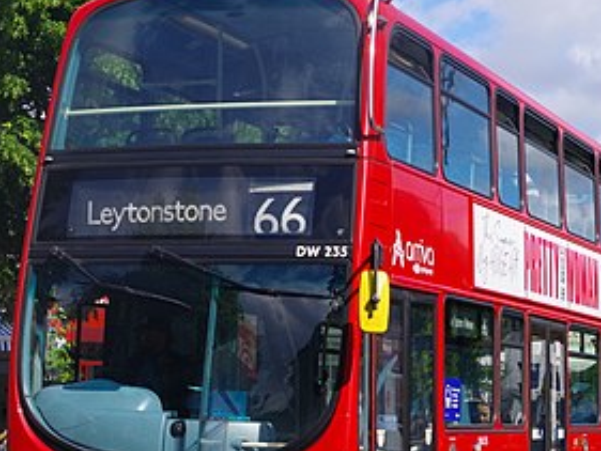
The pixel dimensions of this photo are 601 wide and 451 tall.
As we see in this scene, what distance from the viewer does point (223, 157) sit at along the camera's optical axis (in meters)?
11.7

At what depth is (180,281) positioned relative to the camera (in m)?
11.6

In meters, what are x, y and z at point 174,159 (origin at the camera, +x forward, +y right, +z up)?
(11.78, -0.87, 0.46)

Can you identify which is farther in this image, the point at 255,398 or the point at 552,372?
the point at 552,372

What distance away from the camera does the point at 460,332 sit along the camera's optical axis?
13651 millimetres

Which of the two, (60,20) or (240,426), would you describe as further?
(60,20)

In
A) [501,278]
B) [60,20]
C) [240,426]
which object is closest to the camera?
[240,426]

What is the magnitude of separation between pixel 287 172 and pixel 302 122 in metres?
0.40

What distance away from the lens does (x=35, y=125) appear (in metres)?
28.5

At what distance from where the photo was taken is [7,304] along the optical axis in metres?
31.4

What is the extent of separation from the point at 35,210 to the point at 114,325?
111 cm

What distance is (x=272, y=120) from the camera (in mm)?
11850

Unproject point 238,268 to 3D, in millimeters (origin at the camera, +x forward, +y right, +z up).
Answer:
(11549, -420, -290)

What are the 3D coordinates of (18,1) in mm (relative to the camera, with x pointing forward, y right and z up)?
(27919, -4602, 3663)

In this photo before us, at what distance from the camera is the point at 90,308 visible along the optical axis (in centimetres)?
1182

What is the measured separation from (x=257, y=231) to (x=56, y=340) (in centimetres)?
162

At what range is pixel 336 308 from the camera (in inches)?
450

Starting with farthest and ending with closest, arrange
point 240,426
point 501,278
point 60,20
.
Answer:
point 60,20, point 501,278, point 240,426

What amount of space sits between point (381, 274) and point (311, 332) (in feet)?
2.01

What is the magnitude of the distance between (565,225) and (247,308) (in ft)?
20.6

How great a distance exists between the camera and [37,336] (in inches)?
467

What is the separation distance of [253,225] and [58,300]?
1497mm

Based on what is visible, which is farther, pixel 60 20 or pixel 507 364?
pixel 60 20
